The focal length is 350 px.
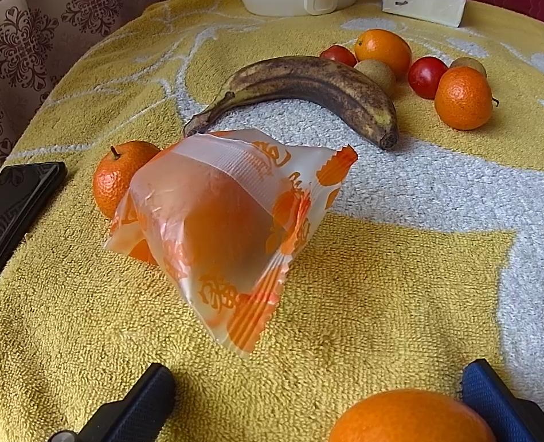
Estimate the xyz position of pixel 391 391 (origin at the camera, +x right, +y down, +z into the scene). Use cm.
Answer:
(3.1, 4.4, 8.0)

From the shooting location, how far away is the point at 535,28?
34.4 cm

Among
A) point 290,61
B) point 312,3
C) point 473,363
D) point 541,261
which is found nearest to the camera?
point 473,363

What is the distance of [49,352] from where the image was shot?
0.117 meters

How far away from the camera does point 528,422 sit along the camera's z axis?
0.193 feet

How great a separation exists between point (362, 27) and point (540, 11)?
0.754 metres

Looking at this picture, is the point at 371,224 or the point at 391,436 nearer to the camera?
the point at 391,436

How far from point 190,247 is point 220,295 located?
0.051 ft

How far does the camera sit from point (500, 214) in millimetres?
142

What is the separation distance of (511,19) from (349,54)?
13.99 inches

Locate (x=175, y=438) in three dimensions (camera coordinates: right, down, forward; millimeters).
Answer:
(-33, 67, 94)

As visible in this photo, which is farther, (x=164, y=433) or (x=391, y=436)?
(x=164, y=433)

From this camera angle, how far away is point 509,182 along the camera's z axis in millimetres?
156

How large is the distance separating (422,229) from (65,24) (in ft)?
2.374

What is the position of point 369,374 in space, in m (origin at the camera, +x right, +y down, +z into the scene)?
(0.031, 0.049, 0.102)

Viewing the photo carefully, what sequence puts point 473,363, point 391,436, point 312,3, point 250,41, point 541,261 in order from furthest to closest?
point 312,3, point 250,41, point 541,261, point 473,363, point 391,436

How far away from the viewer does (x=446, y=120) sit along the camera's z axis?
18.2cm

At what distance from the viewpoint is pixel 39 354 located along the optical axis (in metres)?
0.116

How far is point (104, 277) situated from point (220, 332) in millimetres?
80

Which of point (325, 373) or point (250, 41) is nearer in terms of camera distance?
point (325, 373)

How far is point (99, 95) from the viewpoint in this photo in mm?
263

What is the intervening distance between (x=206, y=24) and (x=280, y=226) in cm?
33.8

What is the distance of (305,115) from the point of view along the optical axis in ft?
0.670
